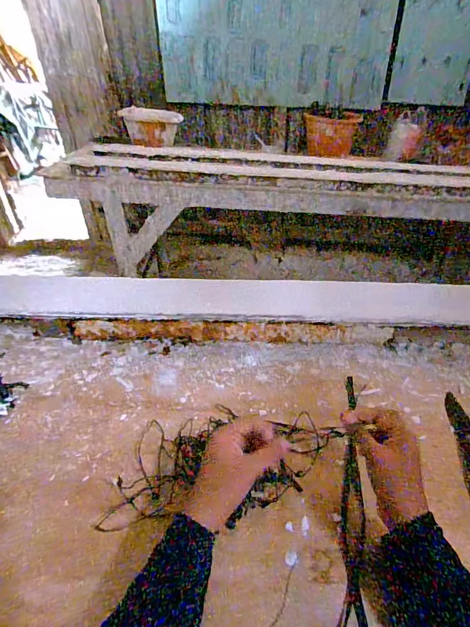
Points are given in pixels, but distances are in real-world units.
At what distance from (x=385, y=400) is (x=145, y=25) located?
240.5cm

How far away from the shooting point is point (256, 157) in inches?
61.40

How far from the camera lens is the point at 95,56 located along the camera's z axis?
1.965m

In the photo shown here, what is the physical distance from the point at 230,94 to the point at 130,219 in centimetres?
116.0

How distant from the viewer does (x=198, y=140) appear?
228.2 cm

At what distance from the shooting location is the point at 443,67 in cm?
203.5

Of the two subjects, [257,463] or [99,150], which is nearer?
[257,463]

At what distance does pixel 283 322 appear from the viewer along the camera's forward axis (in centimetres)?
65.3

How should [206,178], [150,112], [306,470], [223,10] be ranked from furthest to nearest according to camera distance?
[223,10] → [150,112] → [206,178] → [306,470]

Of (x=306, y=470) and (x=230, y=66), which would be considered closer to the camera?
(x=306, y=470)

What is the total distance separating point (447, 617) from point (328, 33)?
2391 millimetres

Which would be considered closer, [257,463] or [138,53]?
[257,463]

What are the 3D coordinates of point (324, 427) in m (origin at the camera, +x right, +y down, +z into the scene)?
(0.127, 0.160, 0.520)

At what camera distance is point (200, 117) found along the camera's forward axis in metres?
2.314

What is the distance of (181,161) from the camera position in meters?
1.567

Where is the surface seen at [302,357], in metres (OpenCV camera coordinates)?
(0.119, 0.077, 0.647)

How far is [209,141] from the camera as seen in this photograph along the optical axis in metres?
2.357

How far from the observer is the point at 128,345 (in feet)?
2.228

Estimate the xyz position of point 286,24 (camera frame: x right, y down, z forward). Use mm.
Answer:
(276, -1524, 1986)

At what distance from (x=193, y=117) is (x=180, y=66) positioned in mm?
264

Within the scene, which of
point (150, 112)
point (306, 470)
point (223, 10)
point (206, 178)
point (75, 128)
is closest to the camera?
point (306, 470)

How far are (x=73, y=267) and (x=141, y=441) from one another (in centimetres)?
243.7

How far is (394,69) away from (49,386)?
251.0 cm
